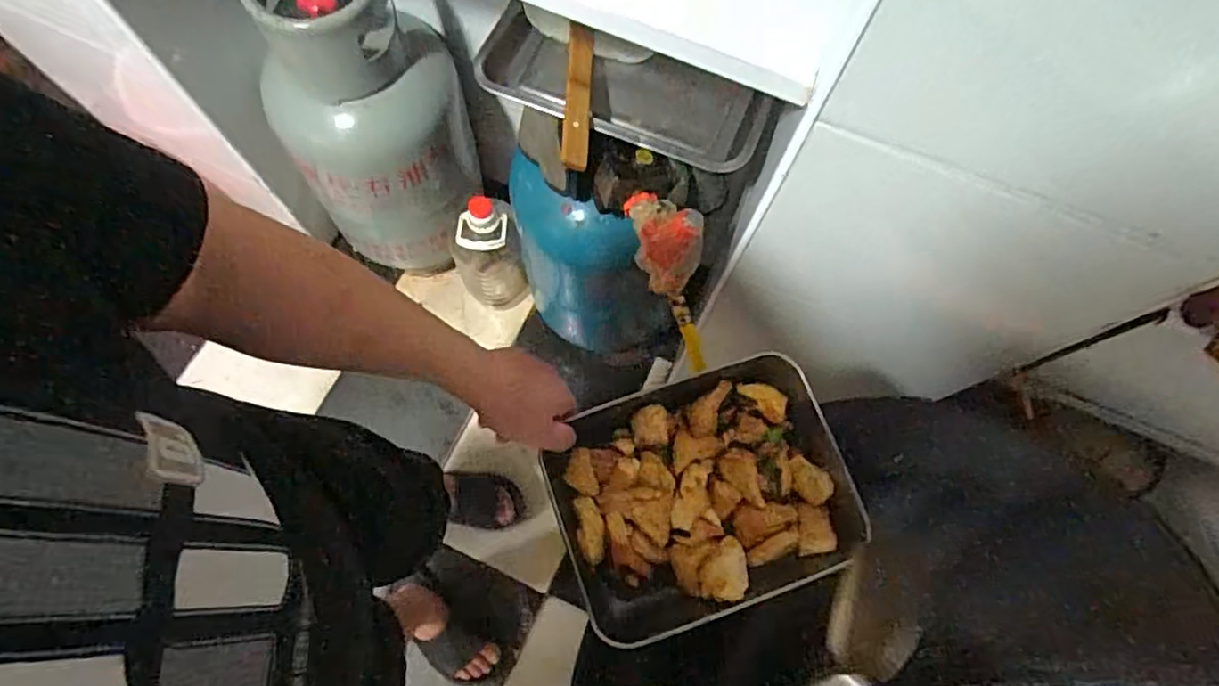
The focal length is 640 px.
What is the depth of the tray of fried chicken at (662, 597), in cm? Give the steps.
Opposite edges: (564, 544), (837, 444)
Physical size ~ 25.9 cm
Size in the image = sqrt((837 - 564)**2 + (544 - 444)**2) = 291 px
Distance = focal length * physical size / size in the image = 640 * 25.9 / 291 = 57.0 cm
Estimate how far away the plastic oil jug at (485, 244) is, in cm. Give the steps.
Opposite edges: (474, 195), (498, 308)
Physical size ~ 23.3 cm
Size in the image = sqrt((498 - 474)**2 + (308 - 195)**2) = 116 px
Distance = focal length * physical size / size in the image = 640 * 23.3 / 116 = 128.6 cm
